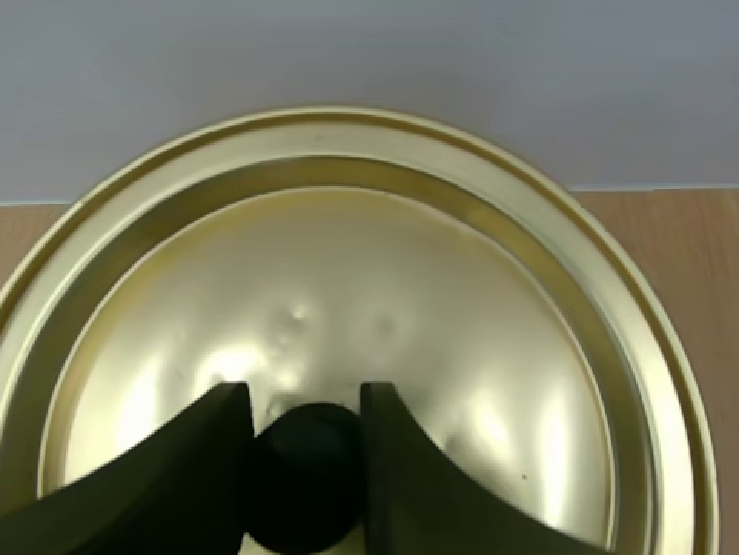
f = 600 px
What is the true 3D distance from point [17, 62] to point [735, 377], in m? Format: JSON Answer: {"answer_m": 0.283}
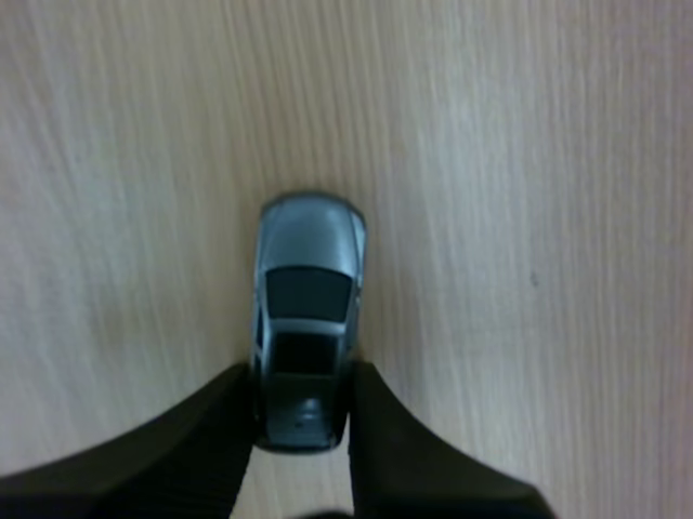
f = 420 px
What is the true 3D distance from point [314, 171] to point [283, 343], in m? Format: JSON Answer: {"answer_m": 0.042}
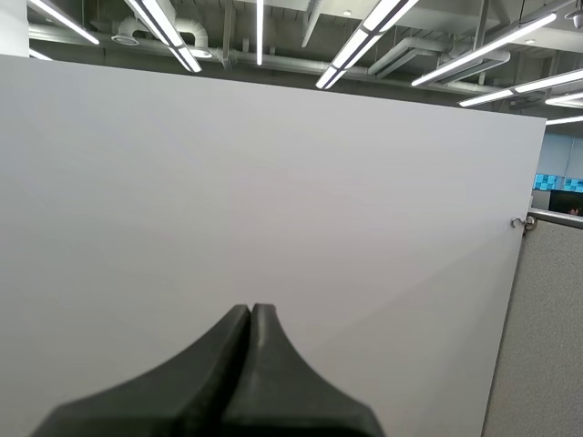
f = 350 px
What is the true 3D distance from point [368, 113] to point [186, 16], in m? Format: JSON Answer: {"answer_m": 3.802}
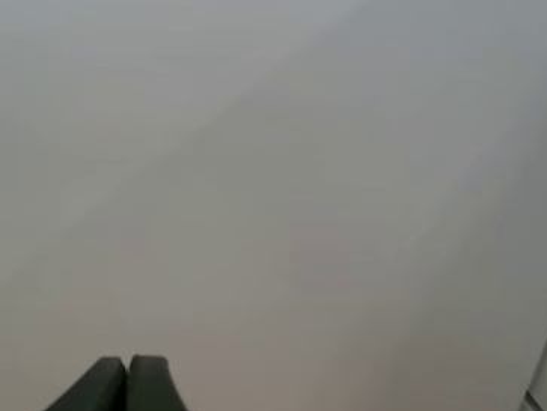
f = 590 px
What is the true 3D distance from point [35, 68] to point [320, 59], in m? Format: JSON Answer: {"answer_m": 0.188}
